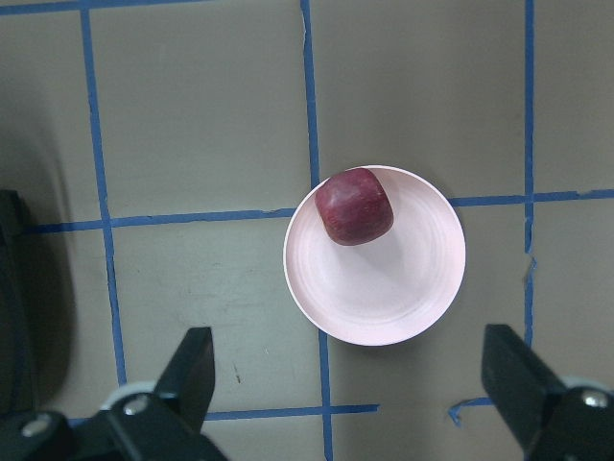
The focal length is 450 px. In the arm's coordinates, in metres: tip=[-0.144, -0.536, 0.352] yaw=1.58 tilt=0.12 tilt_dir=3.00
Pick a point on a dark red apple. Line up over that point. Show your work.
Dark red apple: pixel (352, 204)
Going straight down, the gripper lands at: (326, 237)
Gap right in the image ≈ 0.023 m
Gap up in the image ≈ 0.040 m
Image right, in the arm's axes = (cos(yaw), sin(yaw)) = (cos(1.58), sin(1.58)) = (-0.009, 1.000)
Image up, in the arm's axes = (-sin(yaw), cos(yaw)) = (-1.000, -0.009)
Move = gap right · image right + gap up · image up = 0.023 · (-0.009, 1.000) + 0.040 · (-1.000, -0.009) = (-0.040, 0.023) m
New position = tip + move = (-0.144, -0.536) + (-0.040, 0.023) = (-0.184, -0.513) m
Length of the move = √((-0.040)² + 0.023²) = 0.046 m
Lined up to begin with (within 0.02 m)? 0.046 ≥ 0.02, so no
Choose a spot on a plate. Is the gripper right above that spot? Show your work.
Plate: pixel (374, 293)
Going straight down, the gripper lands at: (326, 237)
Gap right in the image ≈ 0.053 m
Gap up in the image ≈ -0.065 m
Image right, in the arm's axes = (cos(yaw), sin(yaw)) = (cos(1.58), sin(1.58)) = (-0.009, 1.000)
Image up, in the arm's axes = (-sin(yaw), cos(yaw)) = (-1.000, -0.009)
Move = gap right · image right + gap up · image up = 0.053 · (-0.009, 1.000) + (-0.065) · (-1.000, -0.009) = (0.065, 0.054) m
New position = tip + move = (-0.144, -0.536) + (0.065, 0.054) = (-0.079, -0.482) m
Length of the move = √(0.065² + 0.054²) = 0.085 m
Lined up (within 0.02 m)? 0.085 ≥ 0.02, so no
